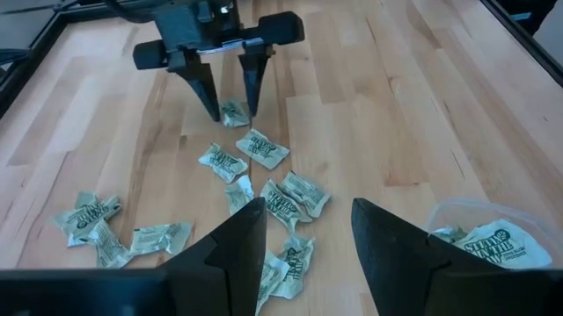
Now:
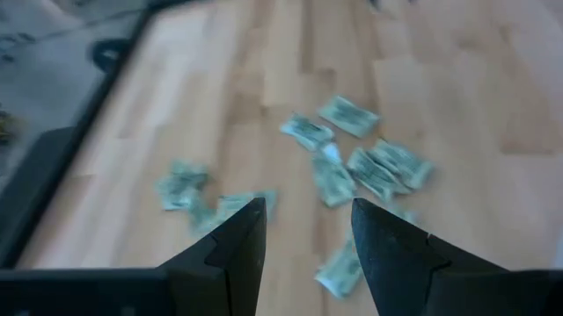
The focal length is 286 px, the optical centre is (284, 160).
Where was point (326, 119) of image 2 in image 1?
[242, 152]
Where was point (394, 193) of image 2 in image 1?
[298, 222]
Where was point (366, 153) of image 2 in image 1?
[276, 185]
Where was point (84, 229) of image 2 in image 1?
out of view
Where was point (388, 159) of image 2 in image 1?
[295, 190]
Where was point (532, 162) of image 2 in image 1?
[405, 193]
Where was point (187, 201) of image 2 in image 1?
[95, 236]
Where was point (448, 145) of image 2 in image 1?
[344, 178]
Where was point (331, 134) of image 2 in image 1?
[246, 166]
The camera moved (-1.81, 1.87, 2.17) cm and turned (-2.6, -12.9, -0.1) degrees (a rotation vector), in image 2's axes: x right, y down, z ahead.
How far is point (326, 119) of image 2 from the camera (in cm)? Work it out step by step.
Same point in image 1: (242, 152)
Lens distortion: small
With the camera's turn undone = (242, 152) rotated by (2.6, 12.9, 0.1) degrees = (307, 139)
Parallax in y = 139 - 119 = 20 px
Pixels from centre = 139 - 160 = -21 px
Depth = (focal length * move down - pixels from centre * move ahead) / parallax = (286 * 1.87 - (-21) * 2.17) / 20 = (534.82 - (-45.57)) / 20 = 580.39 / 20 = 29.0 cm
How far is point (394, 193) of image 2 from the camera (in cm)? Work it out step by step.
Same point in image 1: (298, 222)
Lens distortion: small
With the camera's turn undone = (298, 222) rotated by (2.6, 12.9, 0.1) degrees = (364, 211)
Parallax in x = 364 - 394 = -30 px
Pixels from centre = 364 - 284 = 80 px
Depth = (focal length * move right - pixels from centre * move ahead) / parallax = (286 * (-1.81) - 80 * 2.17) / (-30) = (-517.66 - 173.6) / (-30) = -691.26 / (-30) = 23.0 cm
